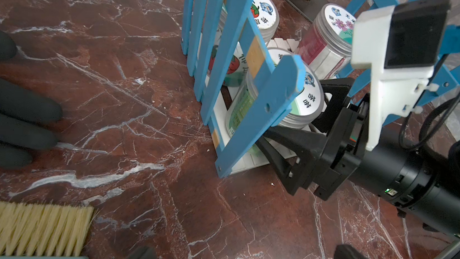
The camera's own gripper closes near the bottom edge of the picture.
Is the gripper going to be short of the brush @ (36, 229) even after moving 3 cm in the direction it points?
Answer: yes
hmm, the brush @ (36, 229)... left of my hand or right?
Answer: left
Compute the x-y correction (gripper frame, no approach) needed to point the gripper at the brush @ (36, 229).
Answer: 17.4 cm left; 3.8 cm down
